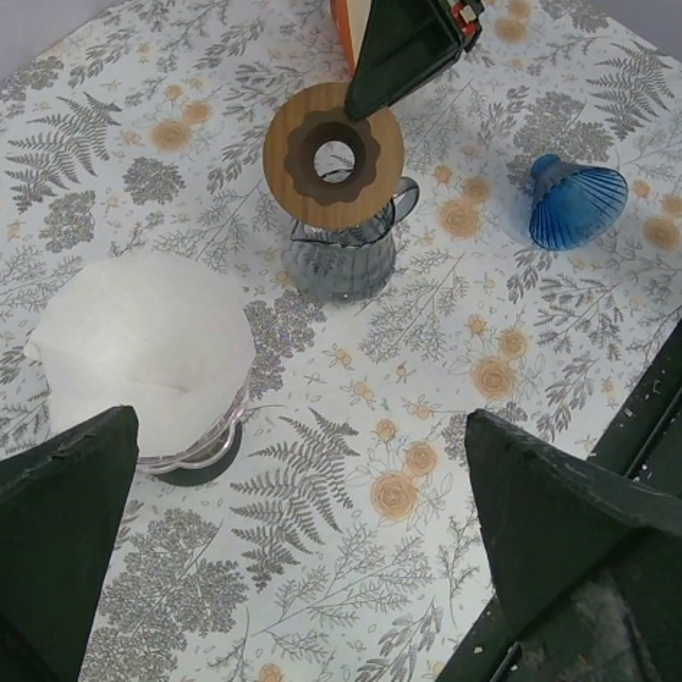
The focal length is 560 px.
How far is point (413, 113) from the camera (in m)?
0.62
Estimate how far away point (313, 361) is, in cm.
52.0
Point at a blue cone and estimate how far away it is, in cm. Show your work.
Location: (580, 199)
Edges: (534, 202), (625, 204)
Apparent size = sqrt((625 - 534)^2 + (204 - 202)^2) = 91 px
Actual size: about 9.0 cm
Distance from the camera = focal length * actual size / apparent size = 560 * 9.0 / 91 = 55.4 cm
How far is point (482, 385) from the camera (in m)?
0.52
